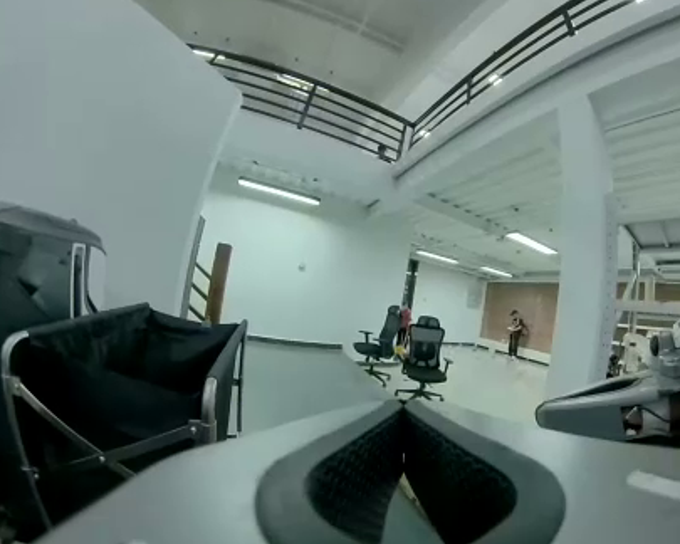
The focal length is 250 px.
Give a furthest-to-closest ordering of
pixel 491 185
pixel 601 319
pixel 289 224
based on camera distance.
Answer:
pixel 289 224 > pixel 491 185 > pixel 601 319

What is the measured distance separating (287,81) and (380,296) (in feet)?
12.358

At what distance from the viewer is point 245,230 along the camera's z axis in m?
4.061

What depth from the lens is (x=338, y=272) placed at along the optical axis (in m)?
4.426

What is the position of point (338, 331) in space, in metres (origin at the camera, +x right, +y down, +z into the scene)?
(-0.048, 1.035, 4.404)

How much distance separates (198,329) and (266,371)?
5.898 ft

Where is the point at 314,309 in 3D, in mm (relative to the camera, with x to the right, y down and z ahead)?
(-431, 629, 4311)

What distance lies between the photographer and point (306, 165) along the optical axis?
308.4 cm

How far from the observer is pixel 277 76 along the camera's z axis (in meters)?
3.165

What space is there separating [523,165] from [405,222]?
2.753 metres

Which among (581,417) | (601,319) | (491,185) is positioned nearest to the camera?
(581,417)

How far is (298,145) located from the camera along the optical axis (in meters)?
3.040

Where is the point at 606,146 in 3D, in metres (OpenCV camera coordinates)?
(1.490, -0.777, 0.874)

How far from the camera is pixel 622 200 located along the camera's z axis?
5.957 feet

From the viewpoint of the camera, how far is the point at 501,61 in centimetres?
197.9

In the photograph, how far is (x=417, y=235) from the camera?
497.1 cm

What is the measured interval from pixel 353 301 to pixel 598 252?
3866 millimetres

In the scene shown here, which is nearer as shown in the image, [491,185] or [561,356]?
[561,356]

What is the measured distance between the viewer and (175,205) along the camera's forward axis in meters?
1.241

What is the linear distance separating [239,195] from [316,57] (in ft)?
12.601

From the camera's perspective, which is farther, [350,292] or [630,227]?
[350,292]

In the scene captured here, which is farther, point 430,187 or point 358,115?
point 358,115

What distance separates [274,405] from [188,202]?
1.619 m
